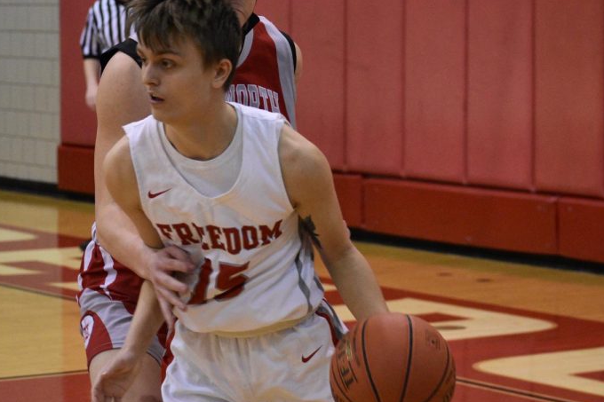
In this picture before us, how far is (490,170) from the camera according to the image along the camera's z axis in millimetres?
15197

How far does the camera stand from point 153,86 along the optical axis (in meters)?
4.70

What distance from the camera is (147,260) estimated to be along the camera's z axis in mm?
4954

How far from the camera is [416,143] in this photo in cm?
1594

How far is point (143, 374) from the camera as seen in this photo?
562 cm

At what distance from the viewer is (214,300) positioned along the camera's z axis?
16.2 ft

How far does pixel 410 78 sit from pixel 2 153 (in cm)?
741

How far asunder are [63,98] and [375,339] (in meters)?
16.5

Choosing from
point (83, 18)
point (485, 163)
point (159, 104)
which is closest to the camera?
point (159, 104)

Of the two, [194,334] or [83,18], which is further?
[83,18]

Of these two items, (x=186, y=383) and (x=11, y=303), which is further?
(x=11, y=303)

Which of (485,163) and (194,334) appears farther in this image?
(485,163)

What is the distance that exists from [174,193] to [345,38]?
11.8 metres

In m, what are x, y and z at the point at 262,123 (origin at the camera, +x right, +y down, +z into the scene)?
(-0.07, -0.15, 4.94)

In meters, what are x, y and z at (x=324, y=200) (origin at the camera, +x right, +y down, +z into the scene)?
(0.04, 0.00, 4.92)

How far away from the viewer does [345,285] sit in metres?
5.01

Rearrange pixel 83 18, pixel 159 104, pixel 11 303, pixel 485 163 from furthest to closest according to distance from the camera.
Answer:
pixel 83 18, pixel 485 163, pixel 11 303, pixel 159 104

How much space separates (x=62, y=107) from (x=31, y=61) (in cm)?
98

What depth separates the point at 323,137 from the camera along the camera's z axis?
670 inches

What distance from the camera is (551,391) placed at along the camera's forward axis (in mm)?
9280

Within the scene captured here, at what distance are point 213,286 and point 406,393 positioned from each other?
48cm

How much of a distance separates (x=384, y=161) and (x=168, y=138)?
11.4 metres

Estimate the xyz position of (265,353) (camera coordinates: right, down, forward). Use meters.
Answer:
(-0.07, 0.29, 5.00)
